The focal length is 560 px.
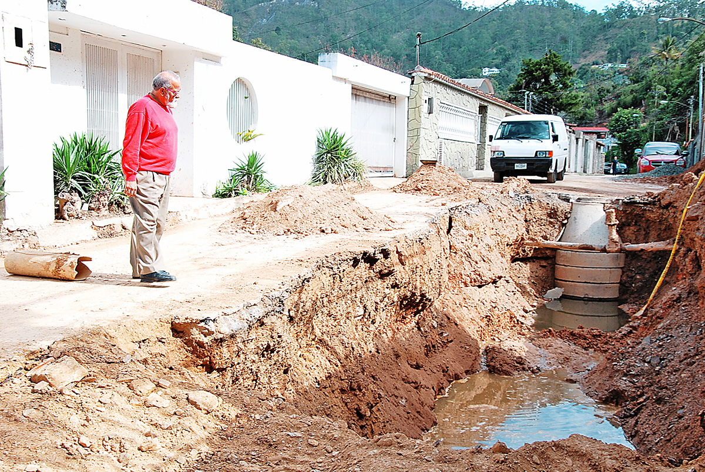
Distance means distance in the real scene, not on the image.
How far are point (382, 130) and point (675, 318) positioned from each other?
12.0m

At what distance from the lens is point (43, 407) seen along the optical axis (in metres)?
2.75

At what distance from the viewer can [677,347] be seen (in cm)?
626

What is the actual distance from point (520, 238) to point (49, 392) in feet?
29.4

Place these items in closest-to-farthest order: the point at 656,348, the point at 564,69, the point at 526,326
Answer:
the point at 656,348, the point at 526,326, the point at 564,69

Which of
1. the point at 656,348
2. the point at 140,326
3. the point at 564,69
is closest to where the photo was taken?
the point at 140,326

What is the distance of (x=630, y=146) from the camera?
46469 millimetres

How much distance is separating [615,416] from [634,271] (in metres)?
5.00

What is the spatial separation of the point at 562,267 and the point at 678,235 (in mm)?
2472

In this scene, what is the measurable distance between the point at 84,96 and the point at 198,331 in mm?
6373

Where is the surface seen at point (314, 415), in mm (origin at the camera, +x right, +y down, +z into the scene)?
(-288, 1363, 4277)

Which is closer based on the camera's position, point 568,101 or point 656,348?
point 656,348

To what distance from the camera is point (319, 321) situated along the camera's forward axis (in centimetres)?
511

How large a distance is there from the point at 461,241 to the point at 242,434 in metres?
6.37

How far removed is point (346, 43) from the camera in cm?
6562

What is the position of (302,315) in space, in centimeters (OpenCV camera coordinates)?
(-44, 69, 488)

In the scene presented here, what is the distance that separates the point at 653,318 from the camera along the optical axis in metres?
7.42

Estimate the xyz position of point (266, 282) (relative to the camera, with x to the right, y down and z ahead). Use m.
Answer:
(-0.75, 0.41, 4.91)

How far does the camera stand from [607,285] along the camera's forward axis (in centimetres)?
1020

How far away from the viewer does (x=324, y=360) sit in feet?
16.1

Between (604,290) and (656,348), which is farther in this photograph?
(604,290)

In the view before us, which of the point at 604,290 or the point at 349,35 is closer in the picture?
the point at 604,290

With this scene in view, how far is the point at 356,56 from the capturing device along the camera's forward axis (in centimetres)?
4122
